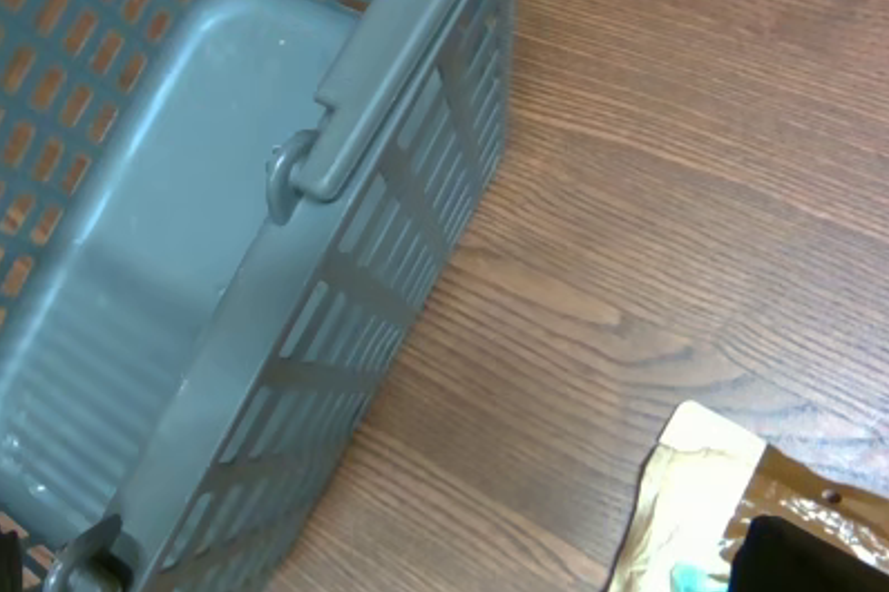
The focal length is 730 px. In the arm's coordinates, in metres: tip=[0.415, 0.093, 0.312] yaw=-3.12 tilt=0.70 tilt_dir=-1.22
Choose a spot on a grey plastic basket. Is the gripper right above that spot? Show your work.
Grey plastic basket: at (27, 304)
Spot straight below the gripper: (503, 474)
Error right in the picture ~ -0.294 m
Error up in the picture ~ 0.101 m
Picture right, in the arm's axes = (cos(yaw), sin(yaw)) = (cos(-3.12), sin(-3.12)) = (-1.000, -0.022)
Picture up, in the arm's axes = (-sin(yaw), cos(yaw)) = (0.022, -1.000)
Move = error right * picture right + error up * picture up = -0.294 * (-1.000, -0.022) + 0.101 * (0.022, -1.000) = (0.296, -0.095) m
New position = tip + move = (0.415, 0.093) + (0.296, -0.095) = (0.711, -0.002) m
Distance to move = sqrt(0.296**2 + (-0.095)**2) = 0.311 m
Lined up (within 0.02 m)? 0.311 >= 0.02, so no
